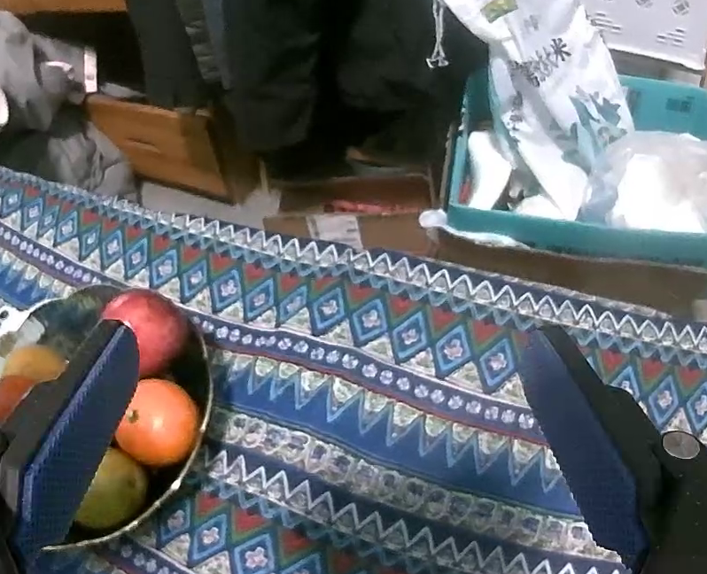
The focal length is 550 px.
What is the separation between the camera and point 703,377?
380mm

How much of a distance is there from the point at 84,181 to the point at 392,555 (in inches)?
36.42

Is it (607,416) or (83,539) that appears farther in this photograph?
(83,539)

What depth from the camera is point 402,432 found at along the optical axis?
397 mm

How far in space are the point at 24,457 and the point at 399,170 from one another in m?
0.881

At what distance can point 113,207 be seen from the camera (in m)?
0.552

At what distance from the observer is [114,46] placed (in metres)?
0.997

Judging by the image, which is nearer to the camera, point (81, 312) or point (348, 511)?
point (348, 511)

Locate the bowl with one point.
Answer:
(198, 437)

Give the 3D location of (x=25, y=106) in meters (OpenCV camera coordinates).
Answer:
(-0.583, -0.297, 0.802)

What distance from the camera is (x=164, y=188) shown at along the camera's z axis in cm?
110.8

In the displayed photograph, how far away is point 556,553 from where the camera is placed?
1.109 feet

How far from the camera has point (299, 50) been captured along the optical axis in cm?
60.2

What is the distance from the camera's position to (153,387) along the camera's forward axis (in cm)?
36.4

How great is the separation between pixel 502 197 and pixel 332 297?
265mm

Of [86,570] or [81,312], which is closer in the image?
[86,570]

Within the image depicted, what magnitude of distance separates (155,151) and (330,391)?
78.7cm

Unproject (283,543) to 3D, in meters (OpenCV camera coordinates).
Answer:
(-0.044, 0.177, 0.343)
